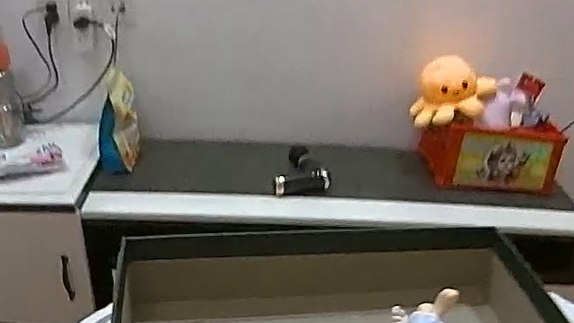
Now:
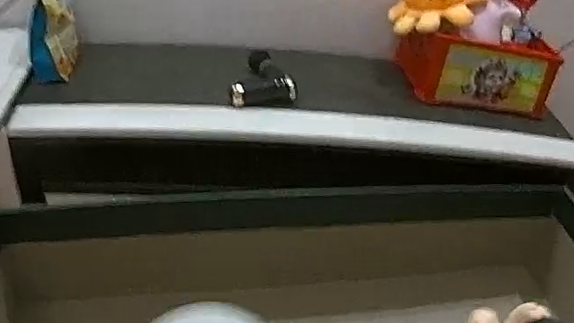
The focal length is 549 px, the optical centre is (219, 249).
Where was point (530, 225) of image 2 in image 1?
[480, 254]
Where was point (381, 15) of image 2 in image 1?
[404, 111]
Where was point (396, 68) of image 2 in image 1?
[419, 157]
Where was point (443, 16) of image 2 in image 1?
[457, 108]
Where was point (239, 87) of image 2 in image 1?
[281, 179]
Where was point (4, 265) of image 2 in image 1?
[130, 275]
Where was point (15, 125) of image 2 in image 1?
[87, 208]
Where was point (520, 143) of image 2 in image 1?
[529, 217]
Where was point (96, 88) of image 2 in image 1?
[158, 178]
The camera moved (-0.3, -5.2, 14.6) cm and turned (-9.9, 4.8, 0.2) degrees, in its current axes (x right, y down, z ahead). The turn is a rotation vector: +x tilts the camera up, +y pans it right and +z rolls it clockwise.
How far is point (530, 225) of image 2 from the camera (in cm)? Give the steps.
Match in image 1: (480, 254)
Lens distortion: too large to triangulate
Depth by eye ≈ 25.1 cm
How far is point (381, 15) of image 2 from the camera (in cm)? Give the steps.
Match in image 1: (404, 111)
Lens distortion: too large to triangulate
Depth by eye ≈ 113.7 cm
